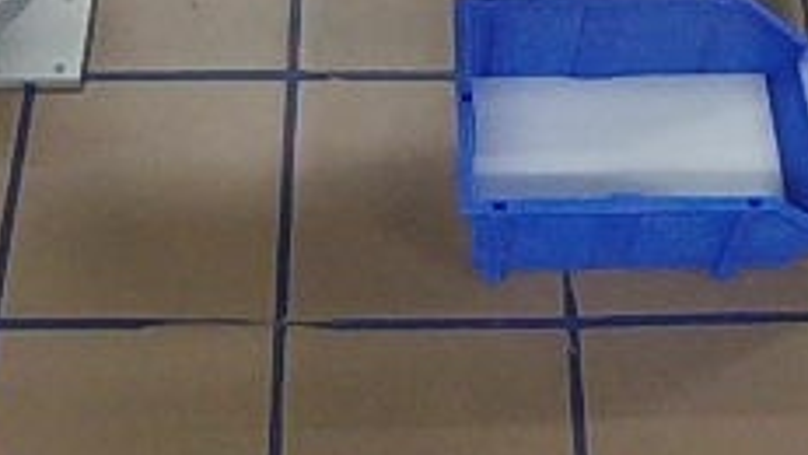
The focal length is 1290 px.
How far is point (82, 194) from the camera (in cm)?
112.2
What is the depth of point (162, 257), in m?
1.095
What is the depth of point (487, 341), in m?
1.055
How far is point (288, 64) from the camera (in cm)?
118.5
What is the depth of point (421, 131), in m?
1.151
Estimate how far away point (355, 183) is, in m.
1.127
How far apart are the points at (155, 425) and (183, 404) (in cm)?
2.7
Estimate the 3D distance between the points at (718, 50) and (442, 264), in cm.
30.2
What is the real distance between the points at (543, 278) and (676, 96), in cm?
19.9
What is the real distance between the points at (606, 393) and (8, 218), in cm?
52.8
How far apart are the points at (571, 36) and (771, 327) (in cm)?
28.9
